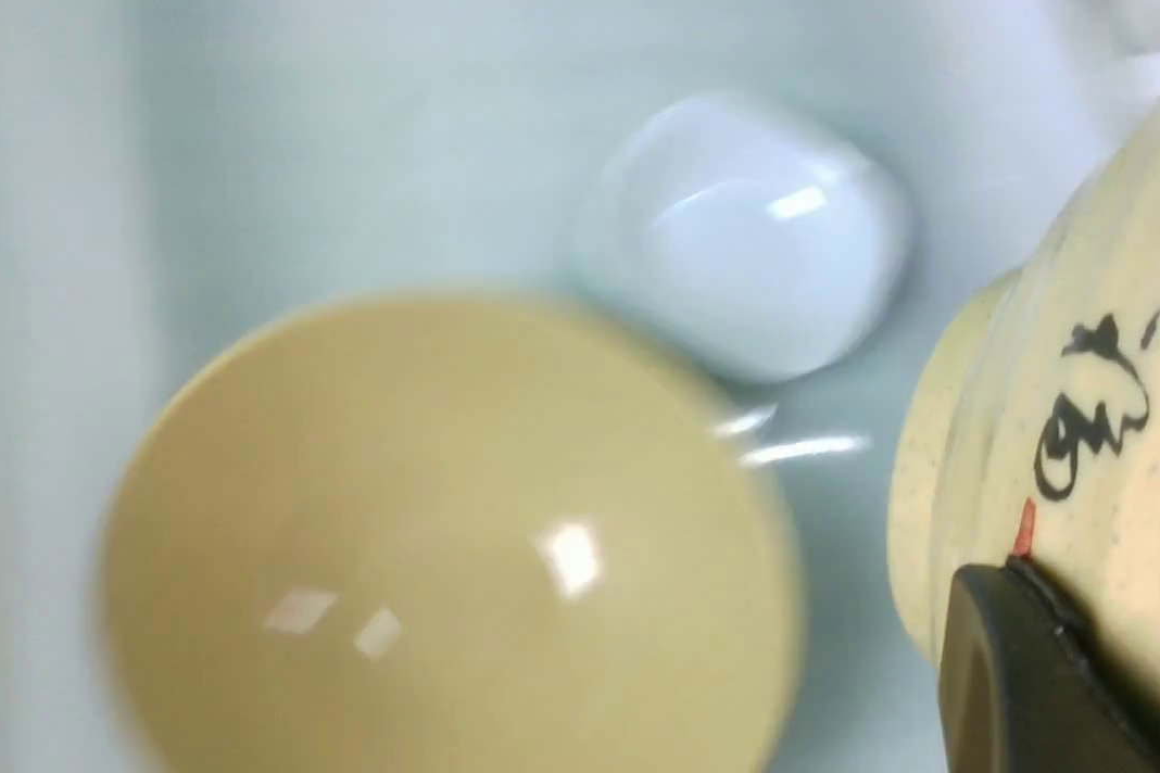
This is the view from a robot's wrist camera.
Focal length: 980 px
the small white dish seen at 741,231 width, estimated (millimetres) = 145
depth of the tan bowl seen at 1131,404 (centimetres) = 9.9
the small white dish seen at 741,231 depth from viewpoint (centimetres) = 45.7
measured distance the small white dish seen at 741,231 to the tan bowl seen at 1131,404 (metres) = 0.366
